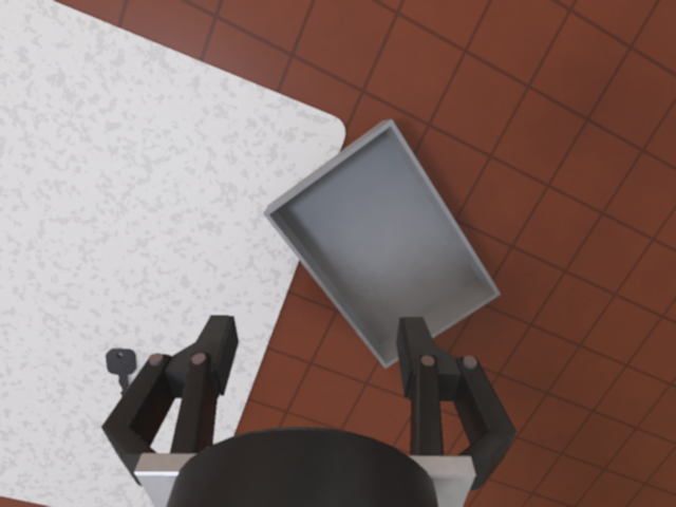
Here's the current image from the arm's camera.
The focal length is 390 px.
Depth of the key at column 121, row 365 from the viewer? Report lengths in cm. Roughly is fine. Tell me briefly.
Somewhere near 27 cm.
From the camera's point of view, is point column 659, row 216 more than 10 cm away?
Yes.
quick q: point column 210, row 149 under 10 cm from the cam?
No.
